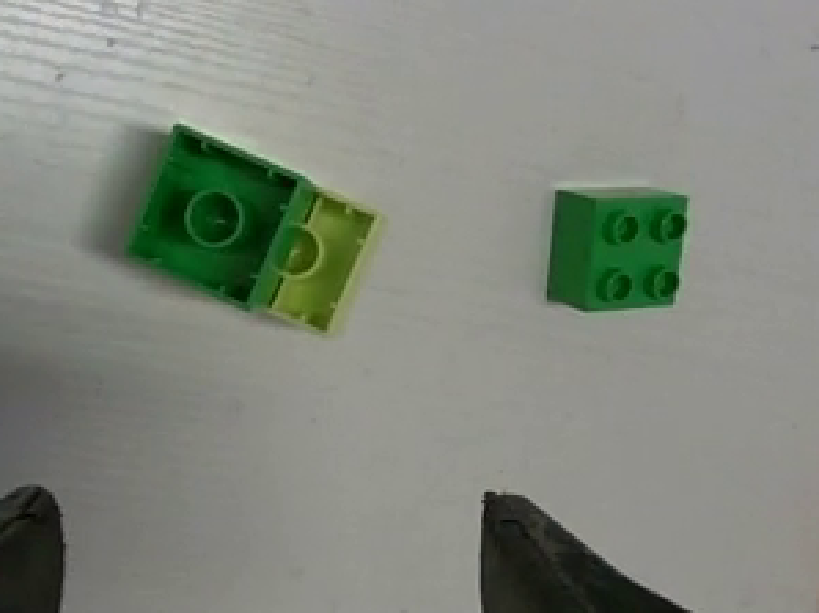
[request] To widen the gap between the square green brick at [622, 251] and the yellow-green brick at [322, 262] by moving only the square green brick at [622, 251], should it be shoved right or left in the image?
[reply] Right.
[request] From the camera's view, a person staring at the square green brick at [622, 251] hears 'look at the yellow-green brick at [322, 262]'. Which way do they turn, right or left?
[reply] Left.
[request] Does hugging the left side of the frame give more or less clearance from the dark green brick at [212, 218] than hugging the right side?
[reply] Less.
